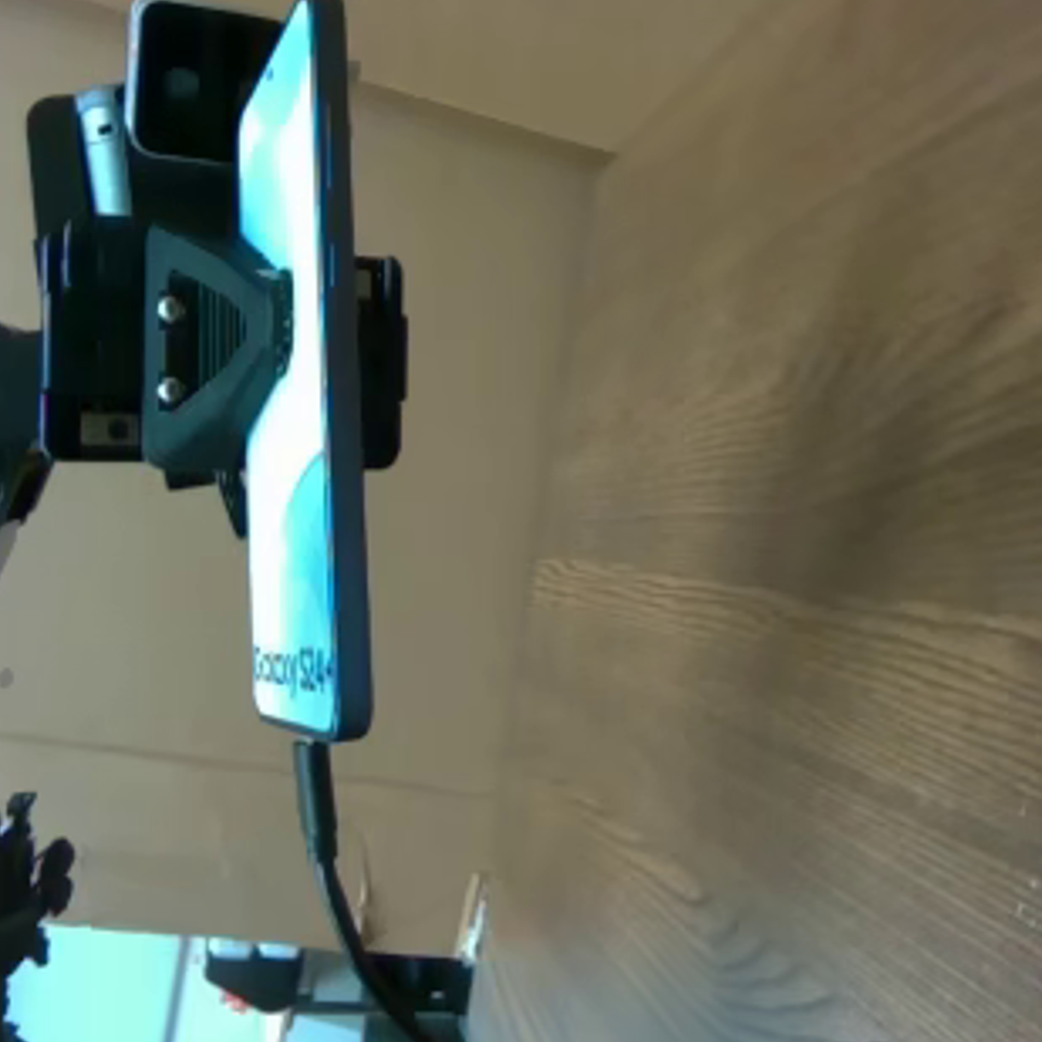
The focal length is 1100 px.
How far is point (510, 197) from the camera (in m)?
1.077
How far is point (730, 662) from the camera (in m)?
0.602
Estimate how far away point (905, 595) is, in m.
0.454
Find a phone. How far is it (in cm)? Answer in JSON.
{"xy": [295, 123], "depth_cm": 23.3}
